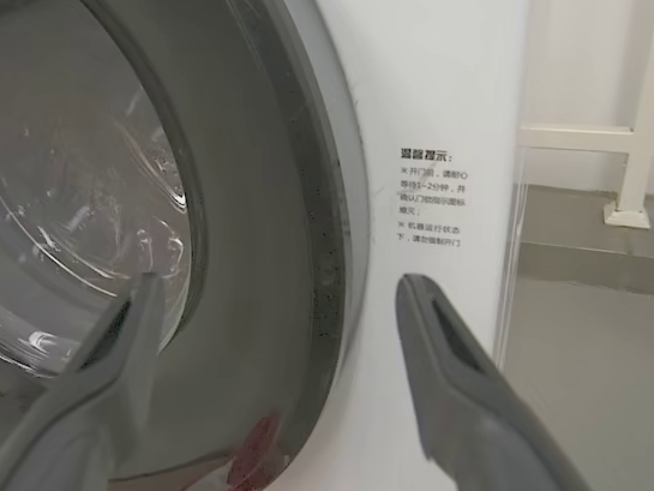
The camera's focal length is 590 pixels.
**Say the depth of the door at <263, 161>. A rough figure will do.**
~11 inches.

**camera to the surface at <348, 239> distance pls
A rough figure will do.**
~11 inches.

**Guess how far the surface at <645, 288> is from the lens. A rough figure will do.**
~44 inches.

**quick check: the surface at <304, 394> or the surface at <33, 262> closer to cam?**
The surface at <304, 394>.

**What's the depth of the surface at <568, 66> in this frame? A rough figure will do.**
~45 inches.

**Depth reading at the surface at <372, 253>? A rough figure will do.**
~12 inches.

